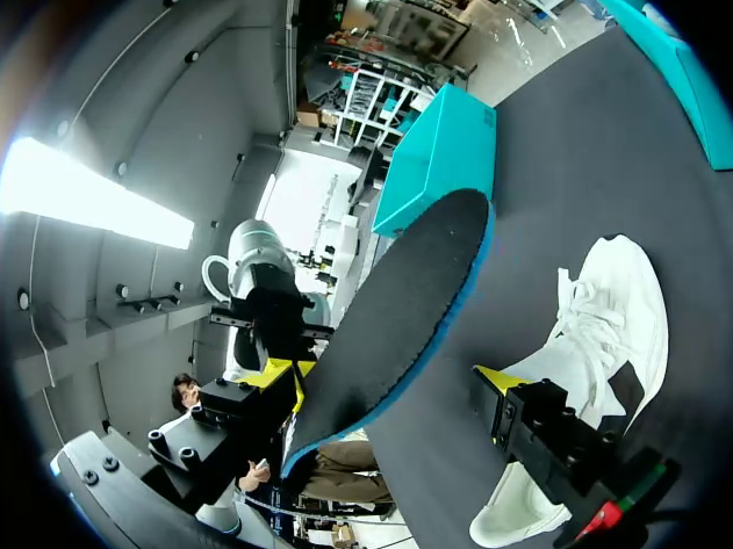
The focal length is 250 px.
[INFO] the spot at pixel (244, 268) camera distance (cm): 27.8
[INFO] more remote of the shoe at pixel (587, 344) and the spot at pixel (433, 377): spot at pixel (433, 377)
[INFO] the spot at pixel (577, 217) observed depth (cm): 20.7
[INFO] true distance the shoe at pixel (587, 344) to the spot at pixel (426, 135) (cm): 66.0
[INFO] the spot at pixel (297, 194) depth (from camera) (cm): 461.7
[INFO] the spot at pixel (316, 160) camera distance (cm): 465.0
[INFO] the spot at pixel (426, 135) z distance from camera (cm): 59.6
